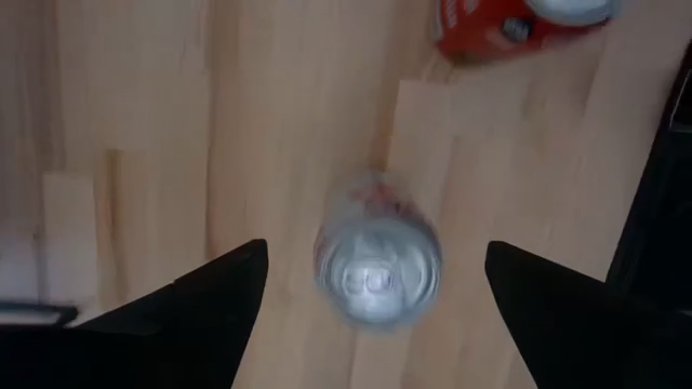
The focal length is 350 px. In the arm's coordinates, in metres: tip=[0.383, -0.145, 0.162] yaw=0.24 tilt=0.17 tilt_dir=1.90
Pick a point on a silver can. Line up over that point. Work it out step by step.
Silver can: pixel (376, 269)
Spot straight below the gripper: (373, 222)
Error right in the image ~ 0.002 m
Error up in the image ~ -0.021 m
Image right, in the arm's axes = (cos(yaw), sin(yaw)) = (cos(0.24), sin(0.24)) = (0.971, 0.238)
Image up, in the arm's axes = (-sin(yaw), cos(yaw)) = (-0.238, 0.971)
Move = error right * image right + error up * image up = 0.002 * (0.971, 0.238) + (-0.021) * (-0.238, 0.971) = (0.007, -0.020) m
Target = tip + move = (0.383, -0.145) + (0.007, -0.020) = (0.390, -0.165) m
Length of the move = sqrt(0.007**2 + (-0.020)**2) = 0.021 m
Lined up before the move (within 0.02 m)? 0.021 >= 0.02, so no
